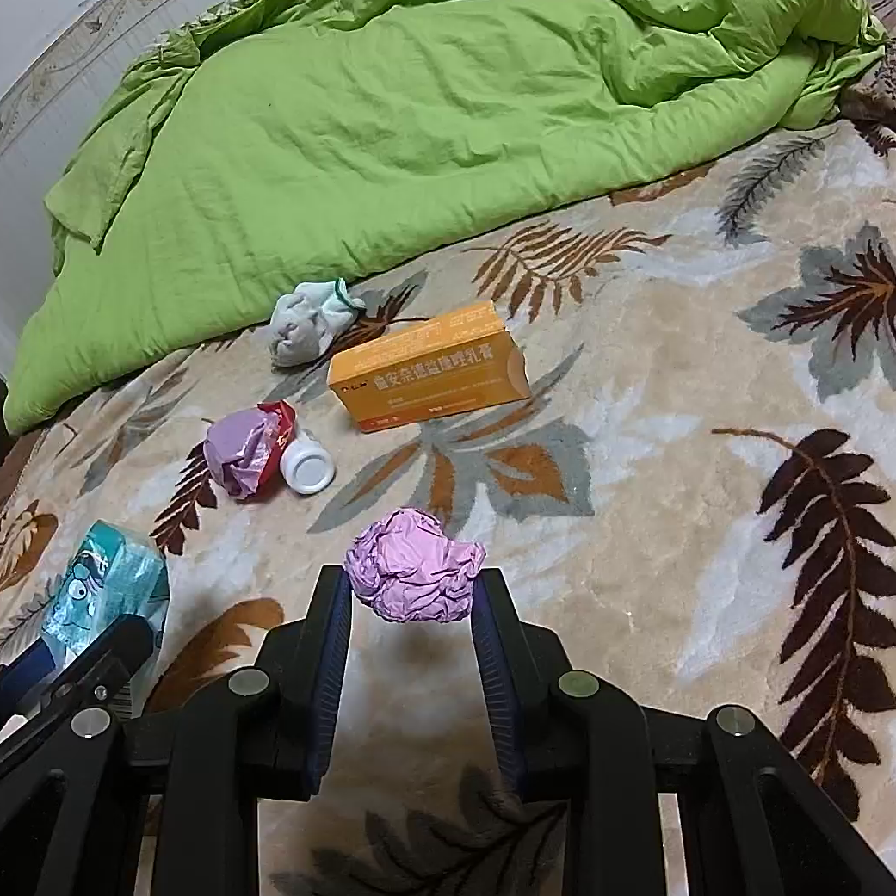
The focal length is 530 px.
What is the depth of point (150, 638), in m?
0.172
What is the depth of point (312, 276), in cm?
48.8
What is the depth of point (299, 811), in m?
0.165
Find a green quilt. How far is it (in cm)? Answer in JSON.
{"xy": [460, 70], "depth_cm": 47.1}
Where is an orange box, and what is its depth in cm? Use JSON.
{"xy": [460, 361], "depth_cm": 27.1}
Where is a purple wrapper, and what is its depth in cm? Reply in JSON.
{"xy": [408, 571], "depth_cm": 11.9}
